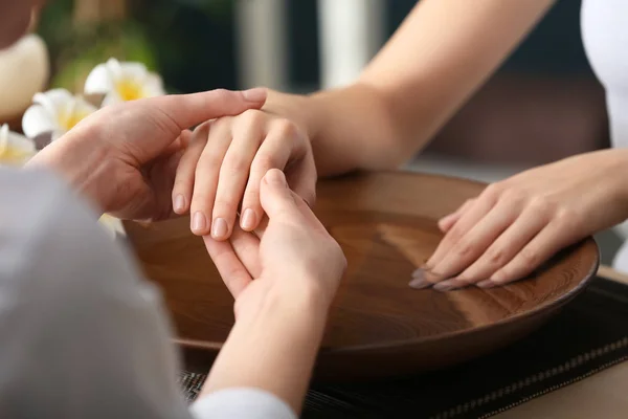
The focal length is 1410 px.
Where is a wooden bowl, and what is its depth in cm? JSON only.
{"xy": [374, 281], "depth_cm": 116.2}
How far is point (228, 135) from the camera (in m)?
1.201
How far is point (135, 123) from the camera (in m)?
1.183
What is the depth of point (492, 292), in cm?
114.2
